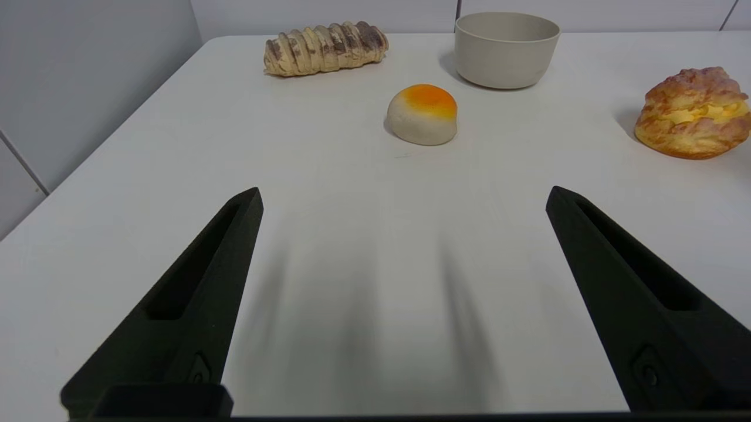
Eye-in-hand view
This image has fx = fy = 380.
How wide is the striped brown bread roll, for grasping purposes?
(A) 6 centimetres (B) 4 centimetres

(A)

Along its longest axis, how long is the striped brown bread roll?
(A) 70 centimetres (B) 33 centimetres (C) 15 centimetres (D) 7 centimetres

(C)

